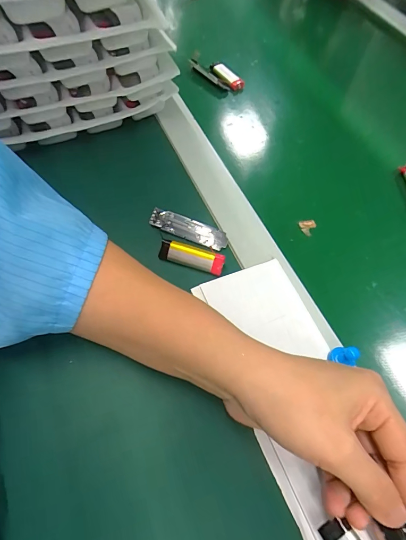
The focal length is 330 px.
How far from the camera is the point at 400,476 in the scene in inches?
6.92

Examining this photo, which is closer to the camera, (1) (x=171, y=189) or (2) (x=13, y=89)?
(2) (x=13, y=89)

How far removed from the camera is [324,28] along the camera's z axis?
68.4cm

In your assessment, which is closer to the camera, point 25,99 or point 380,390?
point 380,390

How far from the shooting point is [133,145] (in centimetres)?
40.1

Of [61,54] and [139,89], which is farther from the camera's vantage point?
[139,89]

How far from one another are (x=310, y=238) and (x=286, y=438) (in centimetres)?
110.0

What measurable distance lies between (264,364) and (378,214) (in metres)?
1.041

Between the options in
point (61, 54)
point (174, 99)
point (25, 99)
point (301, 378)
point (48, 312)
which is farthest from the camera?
point (174, 99)

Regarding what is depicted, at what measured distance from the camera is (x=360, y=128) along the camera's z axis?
0.888 meters

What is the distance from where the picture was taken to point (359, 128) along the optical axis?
2.915ft

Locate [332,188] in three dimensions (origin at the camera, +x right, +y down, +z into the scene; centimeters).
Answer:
(41.5, -26.3, 106.2)

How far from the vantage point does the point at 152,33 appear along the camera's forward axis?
0.926ft

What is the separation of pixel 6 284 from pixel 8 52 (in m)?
0.180

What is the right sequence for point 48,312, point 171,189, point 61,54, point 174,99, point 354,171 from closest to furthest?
point 48,312
point 61,54
point 174,99
point 171,189
point 354,171

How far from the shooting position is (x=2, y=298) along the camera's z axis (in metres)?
0.192

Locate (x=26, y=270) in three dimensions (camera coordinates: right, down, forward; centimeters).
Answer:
(-9.9, 0.0, 18.7)

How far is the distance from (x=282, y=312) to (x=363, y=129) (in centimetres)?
83.2

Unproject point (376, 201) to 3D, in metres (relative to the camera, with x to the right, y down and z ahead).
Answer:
(0.538, -0.213, 1.025)

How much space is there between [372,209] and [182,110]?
87.8 centimetres

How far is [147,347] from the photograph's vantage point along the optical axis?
196 millimetres

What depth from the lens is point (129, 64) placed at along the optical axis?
0.987 feet

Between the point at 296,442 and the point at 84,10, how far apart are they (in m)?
0.340
